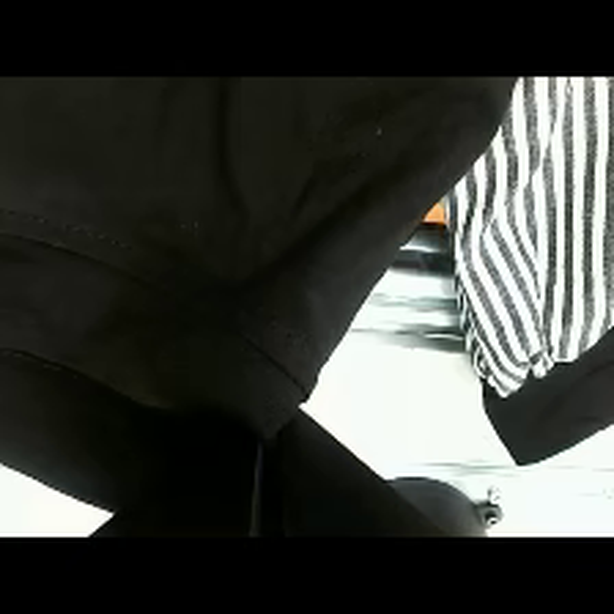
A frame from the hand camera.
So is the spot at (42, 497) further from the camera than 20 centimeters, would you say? Yes
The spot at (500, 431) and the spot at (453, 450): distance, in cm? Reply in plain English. As the crow flies, the spot at (500, 431) to the spot at (453, 450) is 4.4 centimeters.
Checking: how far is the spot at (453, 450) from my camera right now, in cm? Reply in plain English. The z-distance from the camera to the spot at (453, 450) is 39.2 centimeters.
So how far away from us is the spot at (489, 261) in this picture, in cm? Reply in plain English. The spot at (489, 261) sits 29.2 centimeters from the camera.
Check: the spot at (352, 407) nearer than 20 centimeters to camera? No
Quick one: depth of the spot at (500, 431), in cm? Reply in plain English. The distance between the lens and the spot at (500, 431) is 35.4 centimeters.
